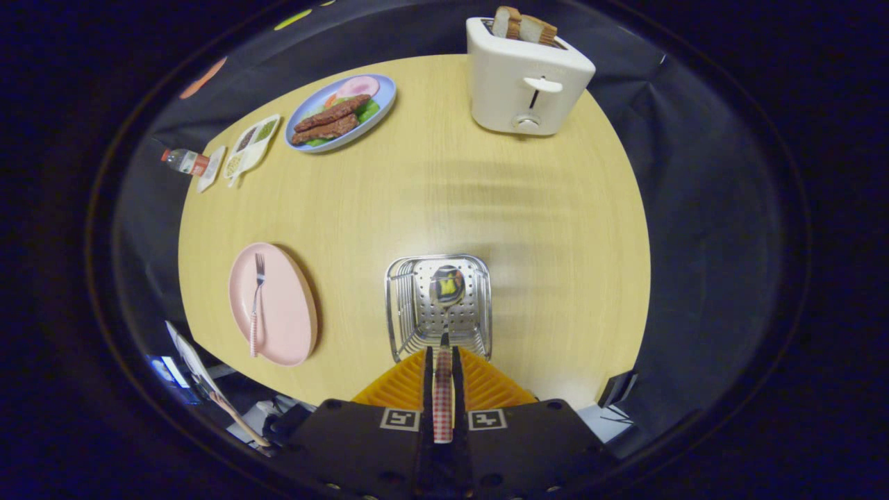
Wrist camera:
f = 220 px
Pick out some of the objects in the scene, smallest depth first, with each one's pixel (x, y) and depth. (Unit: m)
- grilled meat: [339, 110]; 0.240 m
- grilled meat: [344, 125]; 0.244 m
- metal wire basket: [415, 323]; 0.257 m
- pink oval plate: [287, 324]; 0.259 m

